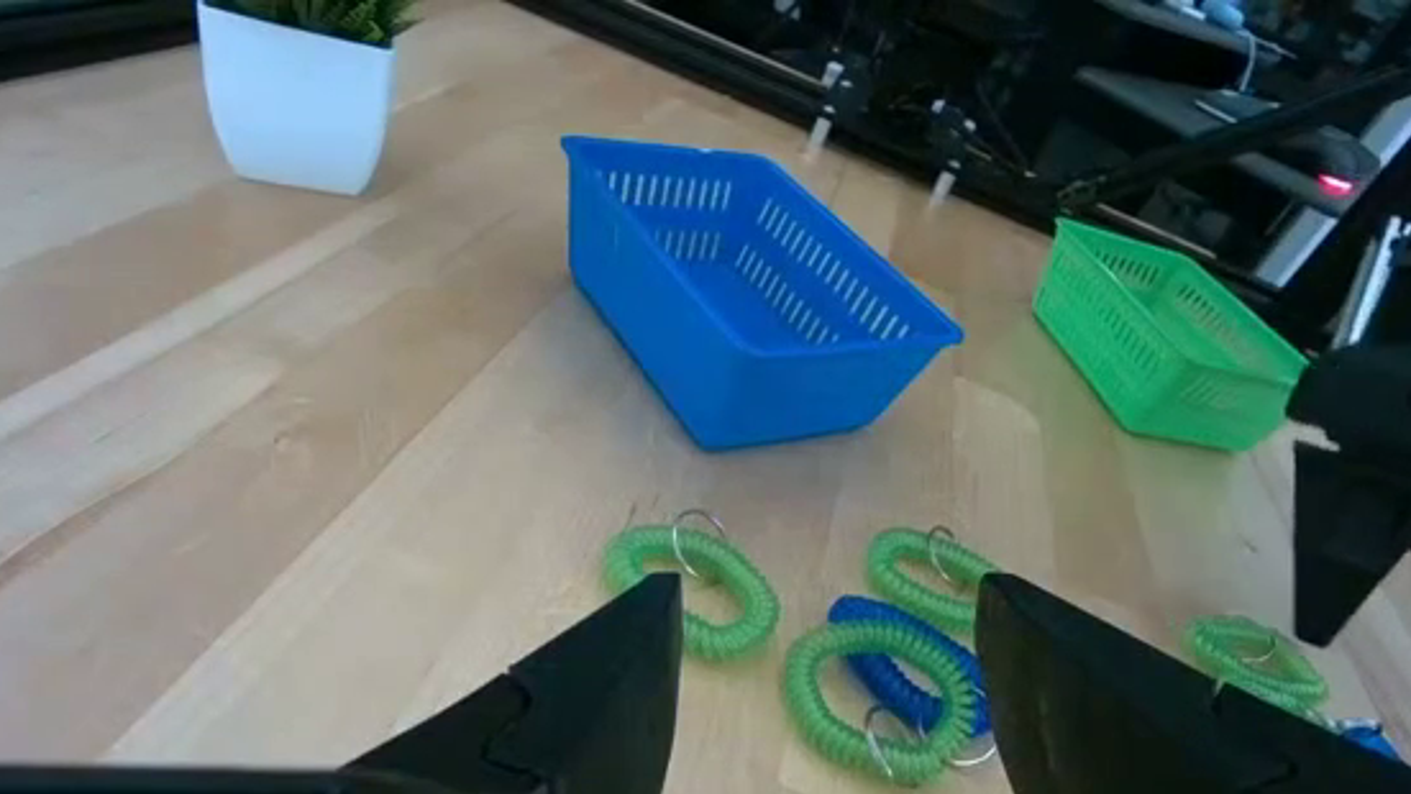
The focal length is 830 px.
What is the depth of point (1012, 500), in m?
0.374
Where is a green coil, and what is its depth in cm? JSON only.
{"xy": [915, 756], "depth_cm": 24.2}
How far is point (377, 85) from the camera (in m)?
0.343
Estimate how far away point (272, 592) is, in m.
0.220
